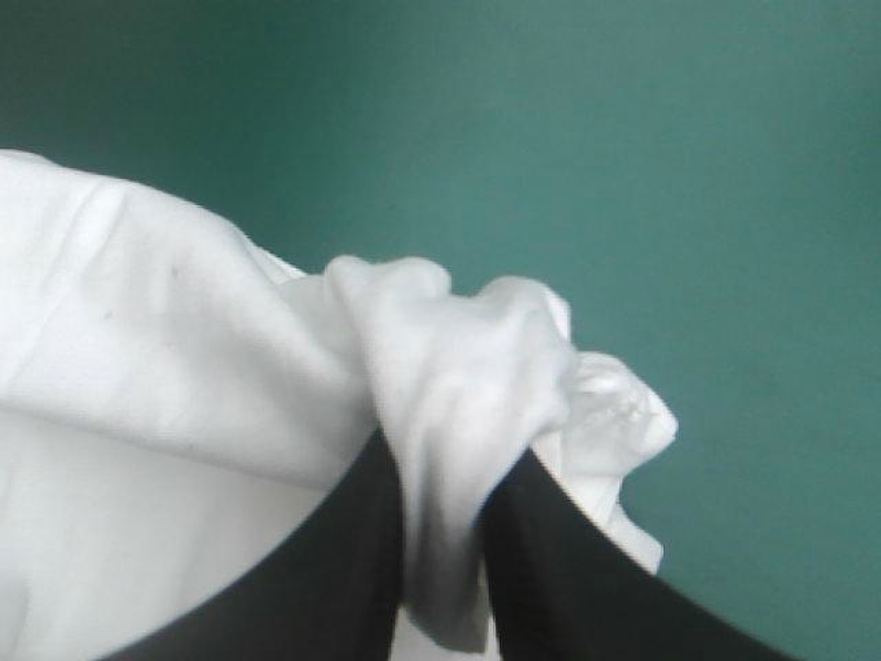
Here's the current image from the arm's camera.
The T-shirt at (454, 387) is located 25 millimeters from the end effector's fingertips.
